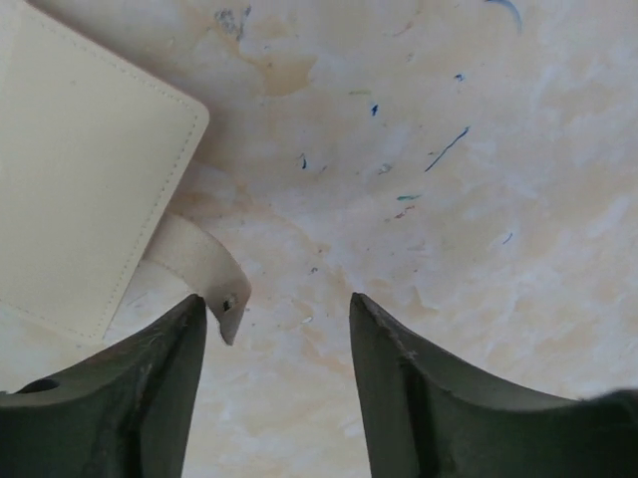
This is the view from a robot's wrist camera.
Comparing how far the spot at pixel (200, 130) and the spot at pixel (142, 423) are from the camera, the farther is the spot at pixel (200, 130).
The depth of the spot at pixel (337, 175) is 0.180 m.
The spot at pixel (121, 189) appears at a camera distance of 0.133 m.
